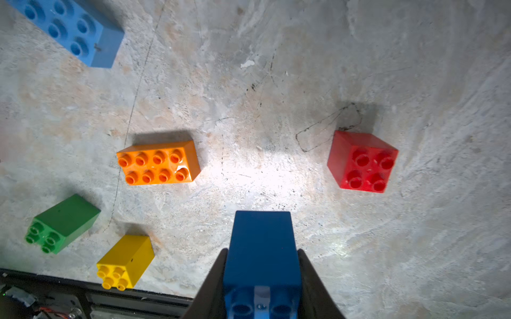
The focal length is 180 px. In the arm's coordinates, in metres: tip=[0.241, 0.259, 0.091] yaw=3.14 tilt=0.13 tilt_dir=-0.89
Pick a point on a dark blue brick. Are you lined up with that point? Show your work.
Dark blue brick: pixel (261, 237)
Spot straight below the gripper: (261, 259)
Offset right in the image ≈ 0.000 m
Offset up in the image ≈ 0.015 m
Image right, in the arm's axes = (cos(yaw), sin(yaw)) = (cos(3.14), sin(3.14)) = (-1.000, 0.002)
Image up, in the arm's axes = (-sin(yaw), cos(yaw)) = (-0.002, -1.000)
Move = offset right × image right + offset up × image up = 0.000 × (-1.000, 0.002) + 0.015 × (-0.002, -1.000) = (0.000, -0.015) m
New position = tip + move = (0.241, 0.259) + (0.000, -0.015) = (0.241, 0.244) m
Length of the move = √(0.000² + (-0.015)²) = 0.015 m
Lined up (within 0.02 m)? 0.015 < 0.02, so yes
